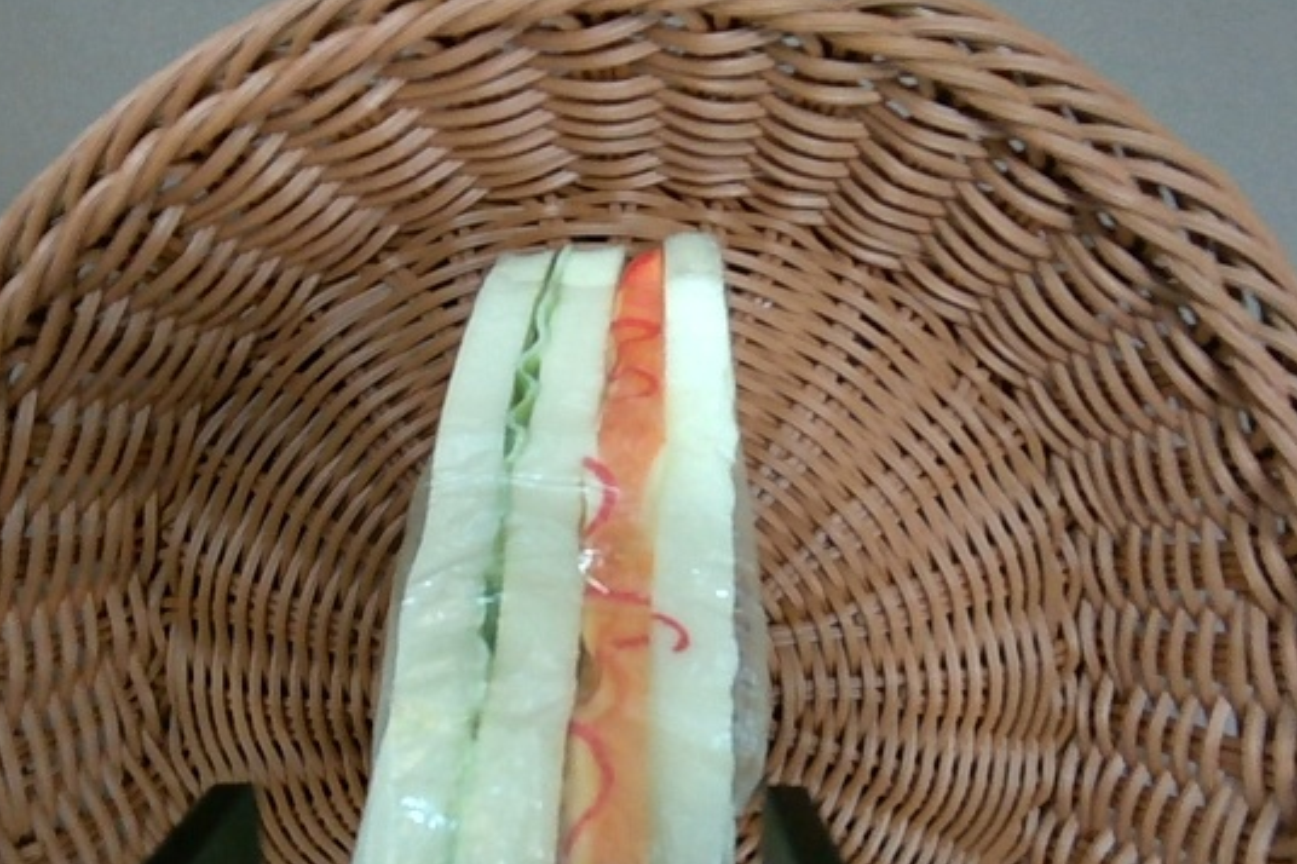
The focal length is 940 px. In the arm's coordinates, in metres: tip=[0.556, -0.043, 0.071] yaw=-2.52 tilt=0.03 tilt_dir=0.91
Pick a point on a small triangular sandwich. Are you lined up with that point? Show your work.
Small triangular sandwich: pixel (577, 693)
Going straight down, the gripper lands at: (517, 809)
Error right in the picture ≈ 0.011 m
Error up in the picture ≈ 0.033 m
Picture right, in the arm's axes = (cos(yaw), sin(yaw)) = (cos(-2.52), sin(-2.52)) = (-0.813, -0.582)
Picture up, in the arm's axes = (-sin(yaw), cos(yaw)) = (0.582, -0.813)
Move = error right * picture right + error up * picture up = 0.011 * (-0.813, -0.582) + 0.033 * (0.582, -0.813) = (0.010, -0.033) m
New position = tip + move = (0.556, -0.043) + (0.010, -0.033) = (0.566, -0.076) m
Distance to move = sqrt(0.010^2 + (-0.033)^2) = 0.034 m
Lined up (within 0.02 m)? 0.034 >= 0.02, so no
